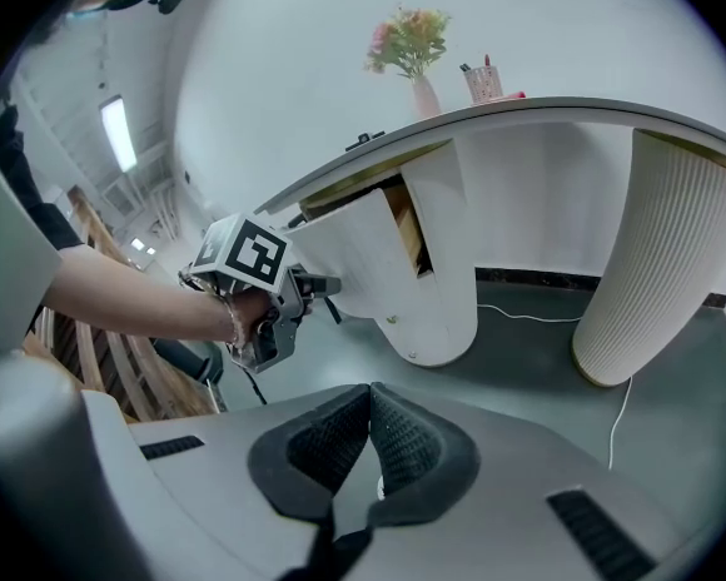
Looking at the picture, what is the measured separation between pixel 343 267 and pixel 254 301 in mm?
141

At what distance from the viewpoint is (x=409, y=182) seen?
0.275 m

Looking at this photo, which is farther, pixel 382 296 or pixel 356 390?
pixel 382 296

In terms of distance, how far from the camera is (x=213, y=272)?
0.160 m

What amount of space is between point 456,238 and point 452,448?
40.4 centimetres

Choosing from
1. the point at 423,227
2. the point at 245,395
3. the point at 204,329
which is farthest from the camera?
the point at 245,395

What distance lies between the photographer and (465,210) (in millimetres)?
364

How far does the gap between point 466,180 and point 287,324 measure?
0.777m

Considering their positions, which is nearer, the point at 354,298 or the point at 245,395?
the point at 354,298

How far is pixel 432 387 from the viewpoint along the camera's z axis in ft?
2.213

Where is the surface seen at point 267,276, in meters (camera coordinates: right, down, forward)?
(-0.095, -0.014, 0.176)

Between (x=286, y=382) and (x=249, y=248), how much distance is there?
1.136 m

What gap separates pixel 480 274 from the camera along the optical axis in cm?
87.6

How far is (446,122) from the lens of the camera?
0.135 m

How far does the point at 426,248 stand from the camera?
15.01 inches

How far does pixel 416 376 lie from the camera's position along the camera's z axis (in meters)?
0.741

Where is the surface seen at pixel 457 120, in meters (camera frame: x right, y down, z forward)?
(0.090, -0.164, 0.132)
